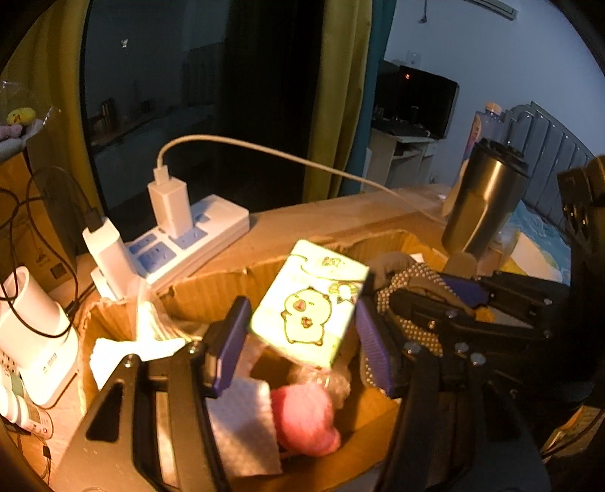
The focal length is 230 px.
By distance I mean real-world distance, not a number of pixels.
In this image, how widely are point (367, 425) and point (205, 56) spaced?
0.723 metres

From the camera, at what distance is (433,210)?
0.369 metres

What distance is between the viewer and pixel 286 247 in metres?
0.266

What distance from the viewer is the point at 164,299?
12.3 centimetres

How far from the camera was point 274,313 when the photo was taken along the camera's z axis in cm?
11.0

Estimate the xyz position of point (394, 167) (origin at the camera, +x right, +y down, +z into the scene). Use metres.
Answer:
(0.462, -0.385, 1.039)

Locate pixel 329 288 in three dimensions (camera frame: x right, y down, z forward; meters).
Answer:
(0.015, 0.023, 0.120)

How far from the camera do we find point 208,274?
0.428 feet

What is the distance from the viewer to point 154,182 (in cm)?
19.4

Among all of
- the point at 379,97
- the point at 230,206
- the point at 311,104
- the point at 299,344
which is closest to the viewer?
the point at 299,344

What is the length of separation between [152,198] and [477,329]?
27.8 cm

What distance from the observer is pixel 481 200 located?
0.210 m

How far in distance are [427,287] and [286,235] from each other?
183 mm

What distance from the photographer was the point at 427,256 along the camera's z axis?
0.583 ft

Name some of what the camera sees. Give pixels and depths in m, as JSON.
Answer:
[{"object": "cardboard box", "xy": [212, 291], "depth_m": 0.137}, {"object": "tissue pack", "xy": [310, 303], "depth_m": 0.114}, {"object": "pink soft toy", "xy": [303, 420], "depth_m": 0.087}]

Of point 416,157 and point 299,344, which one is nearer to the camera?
point 299,344

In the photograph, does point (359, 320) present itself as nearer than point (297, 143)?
Yes

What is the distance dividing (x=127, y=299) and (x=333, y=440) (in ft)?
0.473
